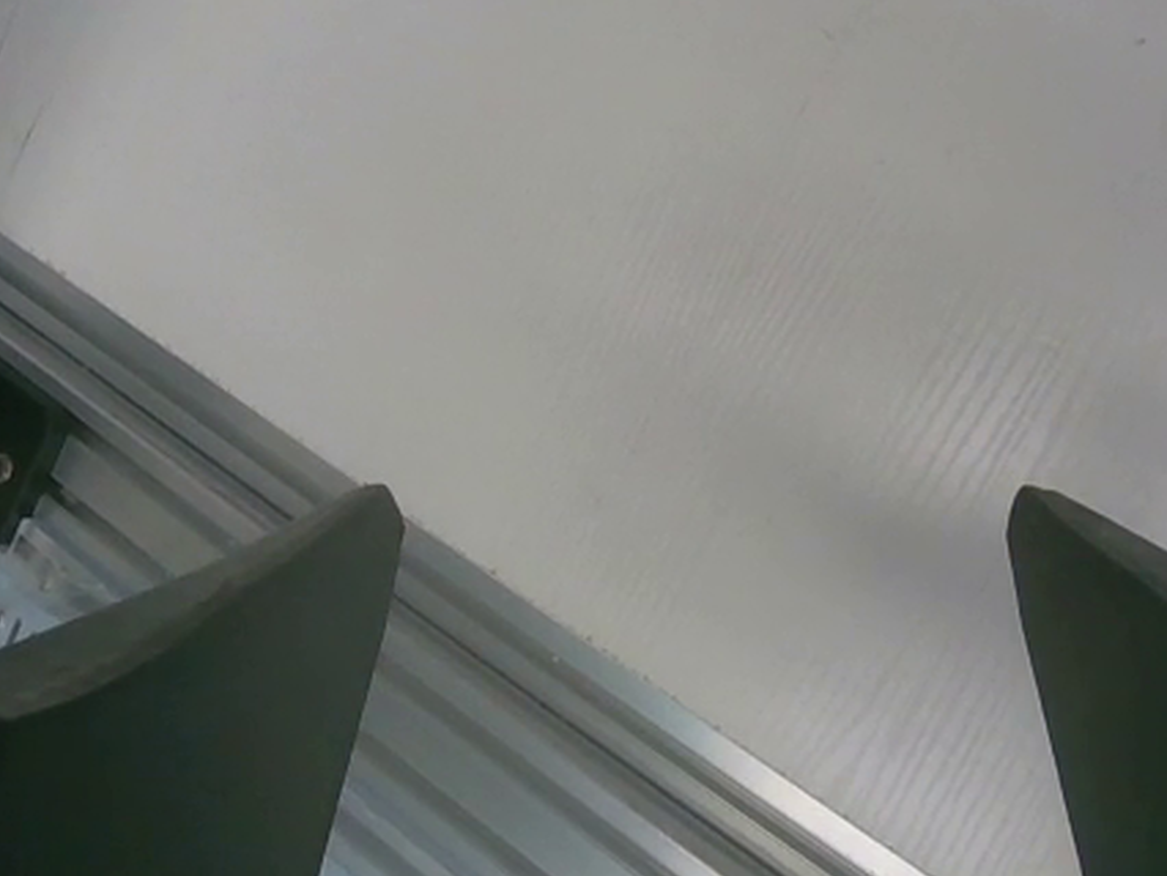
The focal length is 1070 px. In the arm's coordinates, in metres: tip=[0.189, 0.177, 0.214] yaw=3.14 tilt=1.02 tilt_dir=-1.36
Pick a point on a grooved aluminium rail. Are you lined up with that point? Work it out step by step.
Grooved aluminium rail: pixel (601, 860)
Going straight down, the gripper lands at: (917, 513)
Gap right in the image ~ -0.112 m
Gap up in the image ~ -0.120 m
Image right, in the arm's axes = (cos(yaw), sin(yaw)) = (cos(3.14), sin(3.14)) = (-1.000, 0.002)
Image up, in the arm's axes = (-sin(yaw), cos(yaw)) = (-0.002, -1.000)
Move = gap right * image right + gap up * image up = -0.112 * (-1.000, 0.002) + (-0.120) * (-0.002, -1.000) = (0.112, 0.120) m
Goal = tip + move = (0.189, 0.177) + (0.112, 0.120) = (0.301, 0.297) m
Length of the move = sqrt(0.112**2 + 0.120**2) = 0.164 m
Lined up (within 0.02 m)? 0.164 >= 0.02, so no
